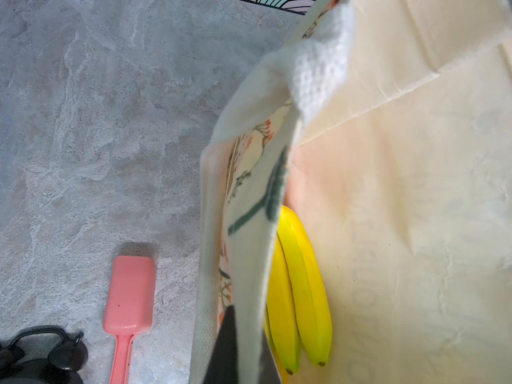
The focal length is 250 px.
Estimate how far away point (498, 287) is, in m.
0.193
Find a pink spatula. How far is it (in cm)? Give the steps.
Position in the image: (127, 320)
Edges: (103, 321), (151, 325)
Apparent span = √((151 − 103)² + (325 − 321)²) = 48 px
True span ≈ 5.0 cm
Distance from the camera = focal length × true span / apparent span = 250 × 5.0 / 48 = 26.0 cm
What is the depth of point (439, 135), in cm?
18.9
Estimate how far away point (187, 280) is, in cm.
31.0
